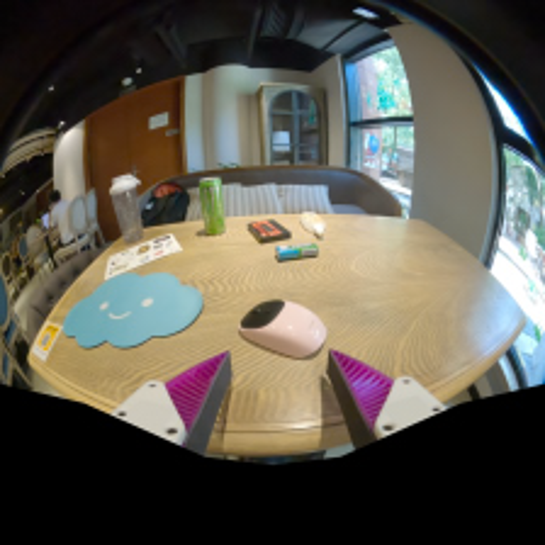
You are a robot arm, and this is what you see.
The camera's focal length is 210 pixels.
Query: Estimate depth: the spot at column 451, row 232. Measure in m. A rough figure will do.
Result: 0.88 m
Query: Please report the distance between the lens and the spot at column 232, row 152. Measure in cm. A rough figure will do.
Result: 247 cm
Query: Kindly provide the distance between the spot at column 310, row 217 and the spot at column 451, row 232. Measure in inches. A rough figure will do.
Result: 38 in
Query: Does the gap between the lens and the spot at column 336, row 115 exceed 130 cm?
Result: yes
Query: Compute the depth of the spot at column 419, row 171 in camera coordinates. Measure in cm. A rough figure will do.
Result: 103 cm
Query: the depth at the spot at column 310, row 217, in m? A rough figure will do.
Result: 0.58 m
